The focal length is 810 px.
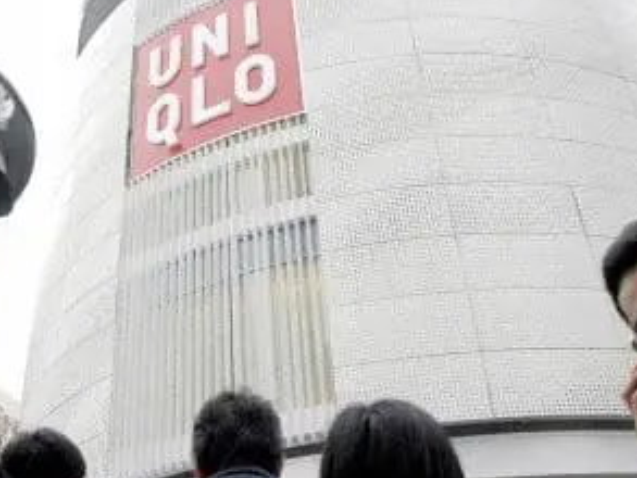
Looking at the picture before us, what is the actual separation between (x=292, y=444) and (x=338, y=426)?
6789mm

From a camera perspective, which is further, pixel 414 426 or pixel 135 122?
pixel 135 122

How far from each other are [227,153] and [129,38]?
3.86 metres

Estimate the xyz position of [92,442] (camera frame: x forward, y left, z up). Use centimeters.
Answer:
(953, 273, -244)

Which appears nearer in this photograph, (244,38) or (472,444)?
(472,444)

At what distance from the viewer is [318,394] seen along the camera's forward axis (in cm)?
867

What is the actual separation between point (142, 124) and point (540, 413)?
22.4 ft

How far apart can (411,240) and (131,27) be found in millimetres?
6773

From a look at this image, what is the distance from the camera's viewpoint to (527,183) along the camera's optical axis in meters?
9.71

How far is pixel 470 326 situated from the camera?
340 inches

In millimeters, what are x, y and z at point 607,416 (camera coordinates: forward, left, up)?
(8272, -2817, -1739)

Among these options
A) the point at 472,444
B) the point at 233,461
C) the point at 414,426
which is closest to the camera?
the point at 414,426

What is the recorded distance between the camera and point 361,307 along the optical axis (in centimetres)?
888

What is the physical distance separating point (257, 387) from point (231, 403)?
21.5 feet

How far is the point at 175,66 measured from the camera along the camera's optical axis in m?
11.8

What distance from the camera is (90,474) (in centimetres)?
926

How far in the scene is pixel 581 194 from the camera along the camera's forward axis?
9711mm

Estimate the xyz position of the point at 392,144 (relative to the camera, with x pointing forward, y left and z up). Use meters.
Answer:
(9.96, -0.88, 1.16)

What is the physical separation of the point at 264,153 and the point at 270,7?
2.56 meters

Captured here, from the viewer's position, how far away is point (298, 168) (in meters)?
10.2

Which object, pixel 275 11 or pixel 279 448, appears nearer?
pixel 279 448

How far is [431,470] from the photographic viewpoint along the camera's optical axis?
66.0 inches

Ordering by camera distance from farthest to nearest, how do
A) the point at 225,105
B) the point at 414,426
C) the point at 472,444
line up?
the point at 225,105 > the point at 472,444 > the point at 414,426
